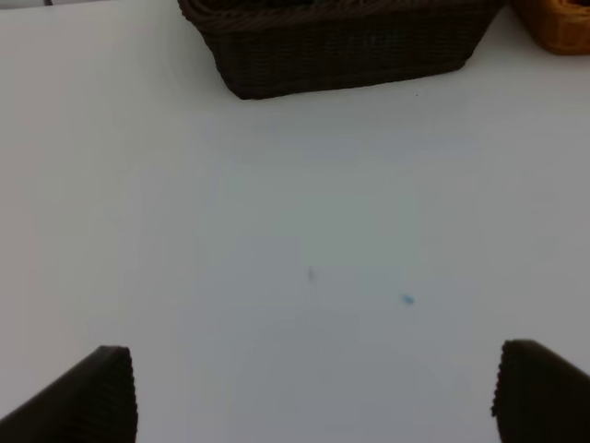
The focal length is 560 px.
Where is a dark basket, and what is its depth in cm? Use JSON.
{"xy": [341, 51], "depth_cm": 51.1}
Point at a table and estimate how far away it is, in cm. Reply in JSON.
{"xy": [405, 300], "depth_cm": 40.8}
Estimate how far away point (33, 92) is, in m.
0.552
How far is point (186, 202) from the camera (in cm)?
46.7
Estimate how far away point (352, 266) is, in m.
0.427
